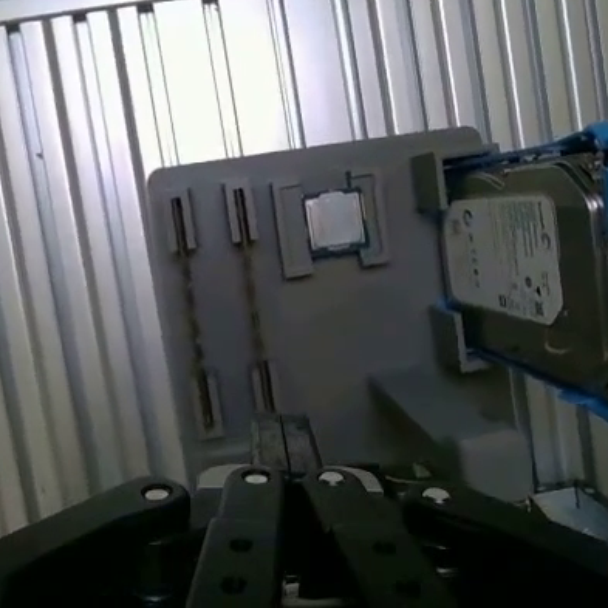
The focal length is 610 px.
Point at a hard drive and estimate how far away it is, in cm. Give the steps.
Position in the image: (546, 263)
Edges: (545, 147), (553, 381)
Apparent span = √((553 - 545)² + (381 - 147)²) = 234 px
Actual span ≈ 10.4 cm
Depth = focal length × actual span / apparent span = 610 × 10.4 / 234 = 27.1 cm
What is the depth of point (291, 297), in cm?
36.9
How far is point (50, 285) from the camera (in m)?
0.370
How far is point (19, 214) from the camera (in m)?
0.367
